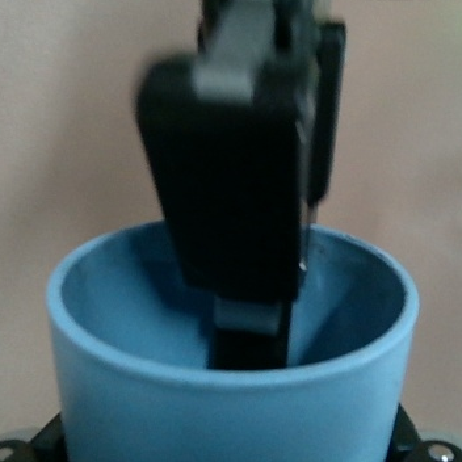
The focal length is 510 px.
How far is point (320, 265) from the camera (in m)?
0.136
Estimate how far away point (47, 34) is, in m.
0.419
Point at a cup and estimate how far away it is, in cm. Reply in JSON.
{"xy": [180, 442], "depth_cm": 8.3}
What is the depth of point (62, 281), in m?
0.100
